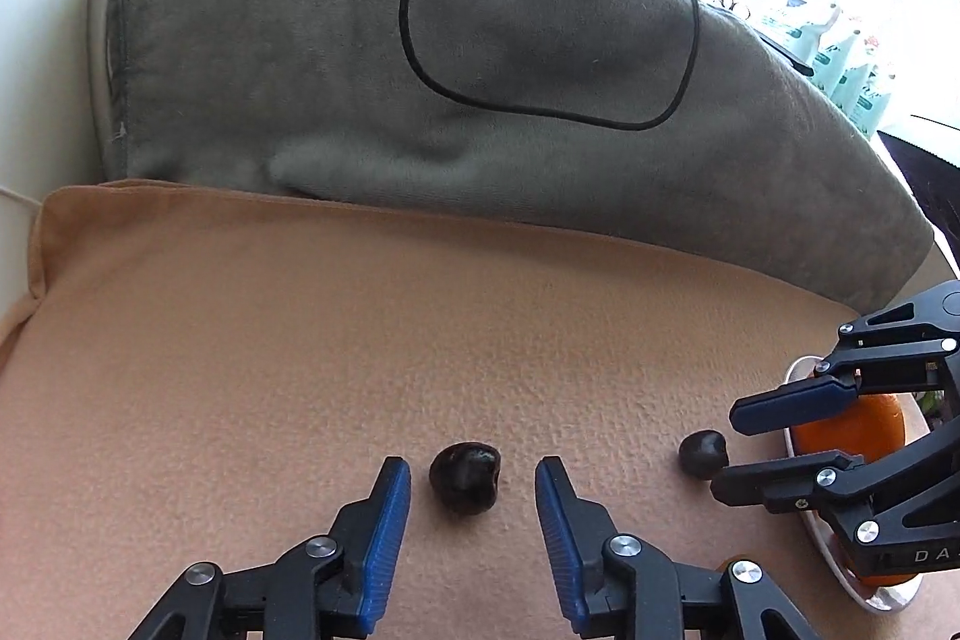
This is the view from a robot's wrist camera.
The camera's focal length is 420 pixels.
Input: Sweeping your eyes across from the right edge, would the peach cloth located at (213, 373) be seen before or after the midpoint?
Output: After.
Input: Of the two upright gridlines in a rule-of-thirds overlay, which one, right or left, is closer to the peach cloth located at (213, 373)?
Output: Left.
